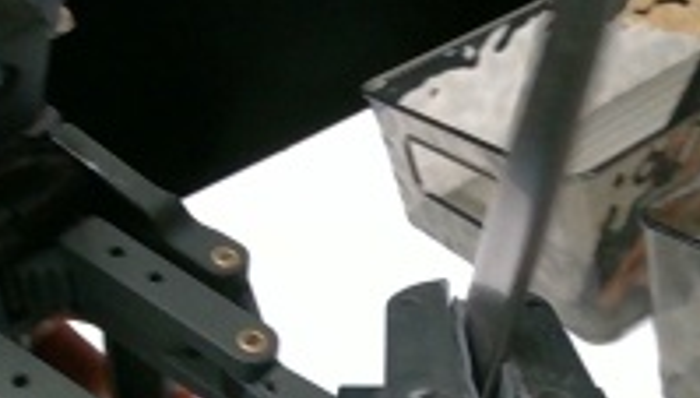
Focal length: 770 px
**Question:** Determine whether point column 40, row 378 or point column 318, row 153 is closer to the camera.
**Answer:** Point column 40, row 378.

**Question:** Pick the farther one: point column 508, row 22 or point column 342, row 79.
**Answer:** Point column 342, row 79.

**Question:** Need to know the nearer one: point column 26, row 227 or point column 490, row 163.
**Answer:** Point column 26, row 227.

**Question:** Is point column 121, row 251 more than 97 mm from where the picture was taken?
**Answer:** Yes.

**Question:** Measure how far point column 342, row 79 and point column 121, row 251 are from each other.
**Answer:** 601 mm.

